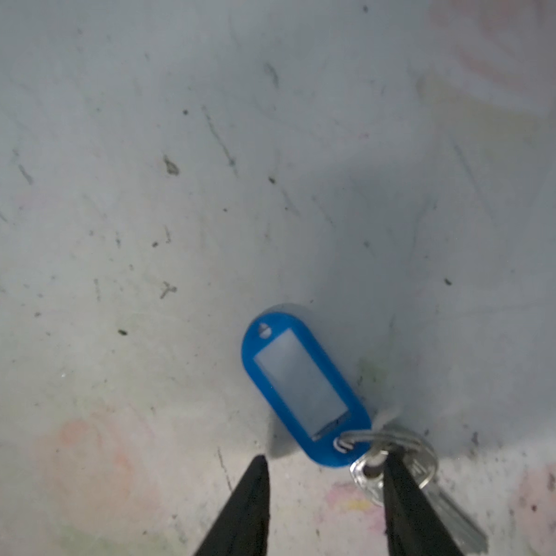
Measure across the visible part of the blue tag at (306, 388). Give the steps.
Physical span ≈ 2.3 cm
Edge pixels: (275, 411), (335, 368)
Span in pixels = √((335 − 275)² + (411 − 368)²) = 74 px
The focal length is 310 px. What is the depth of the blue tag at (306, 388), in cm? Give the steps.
Distance = focal length × physical span ÷ span in pixels = 310 × 2.3 ÷ 74 = 9.6 cm
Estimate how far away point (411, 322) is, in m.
0.088
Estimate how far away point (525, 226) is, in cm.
8.0
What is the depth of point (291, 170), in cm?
8.2
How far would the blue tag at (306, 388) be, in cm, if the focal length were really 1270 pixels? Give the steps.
Distance = focal length × physical span ÷ span in pixels = 1270 × 2.3 ÷ 74 = 39.5 cm
